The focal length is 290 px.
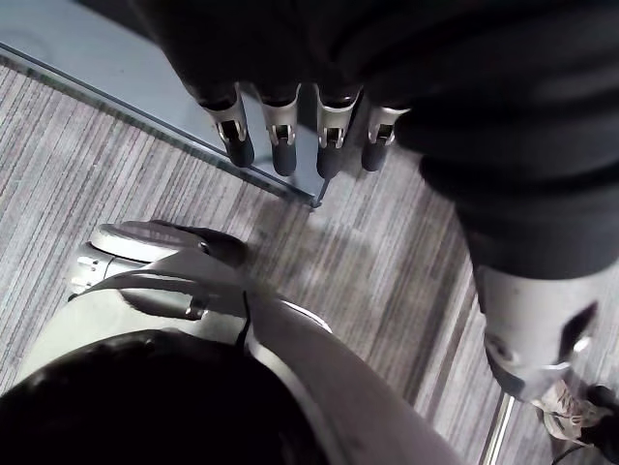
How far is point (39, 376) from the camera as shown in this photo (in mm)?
113

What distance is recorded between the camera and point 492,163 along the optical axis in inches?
2.60

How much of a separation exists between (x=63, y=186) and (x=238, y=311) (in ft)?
1.770

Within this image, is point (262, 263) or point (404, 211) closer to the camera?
point (262, 263)

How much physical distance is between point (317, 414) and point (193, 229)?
51.3 cm

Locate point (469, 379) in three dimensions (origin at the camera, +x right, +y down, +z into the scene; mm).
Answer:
(370, 337, 724)

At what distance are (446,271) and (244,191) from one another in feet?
1.633

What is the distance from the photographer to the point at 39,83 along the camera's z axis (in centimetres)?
48.8

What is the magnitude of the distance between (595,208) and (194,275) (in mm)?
192

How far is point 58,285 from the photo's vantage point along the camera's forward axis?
0.502 meters

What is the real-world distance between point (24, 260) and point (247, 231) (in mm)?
364

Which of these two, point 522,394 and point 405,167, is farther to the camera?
point 405,167

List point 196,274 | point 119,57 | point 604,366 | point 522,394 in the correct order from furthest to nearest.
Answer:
point 604,366 > point 119,57 > point 196,274 > point 522,394

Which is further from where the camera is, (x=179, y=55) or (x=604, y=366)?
(x=604, y=366)

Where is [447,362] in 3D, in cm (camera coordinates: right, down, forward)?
(30.8, 29.0, 70.7)

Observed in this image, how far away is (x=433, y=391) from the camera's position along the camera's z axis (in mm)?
697

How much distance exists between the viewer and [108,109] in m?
0.514

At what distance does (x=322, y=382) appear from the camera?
0.386 feet

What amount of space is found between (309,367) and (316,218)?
1.661 feet

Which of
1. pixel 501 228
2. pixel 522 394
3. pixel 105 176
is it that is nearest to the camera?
pixel 501 228

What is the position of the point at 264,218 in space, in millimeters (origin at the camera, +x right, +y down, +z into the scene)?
(-108, -46, 591)

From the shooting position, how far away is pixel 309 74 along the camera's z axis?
0.267 ft

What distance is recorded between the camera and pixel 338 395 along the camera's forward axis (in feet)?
0.374
